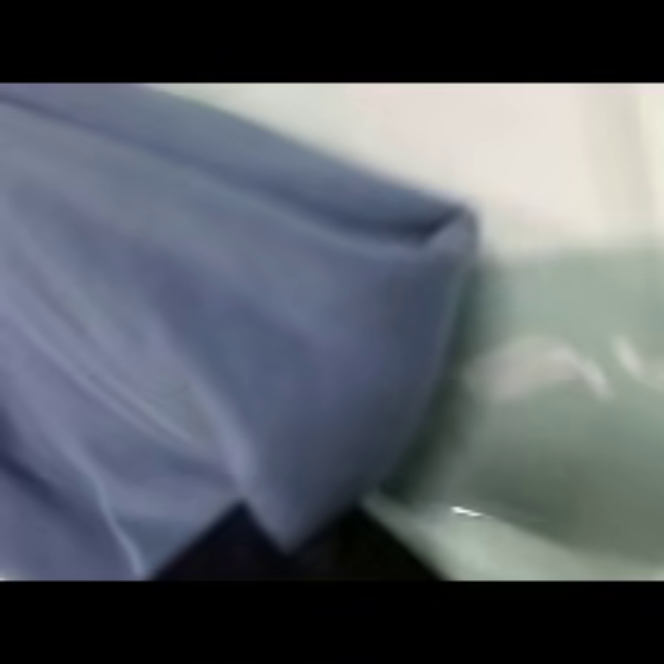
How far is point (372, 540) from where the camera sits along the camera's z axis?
151mm

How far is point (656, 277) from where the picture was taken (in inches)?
4.25

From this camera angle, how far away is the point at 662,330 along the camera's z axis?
0.368 ft

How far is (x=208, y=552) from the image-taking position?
14.3 cm

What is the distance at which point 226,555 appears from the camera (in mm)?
140

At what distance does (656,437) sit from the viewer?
12.1 cm

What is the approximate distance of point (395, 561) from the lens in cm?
13.9
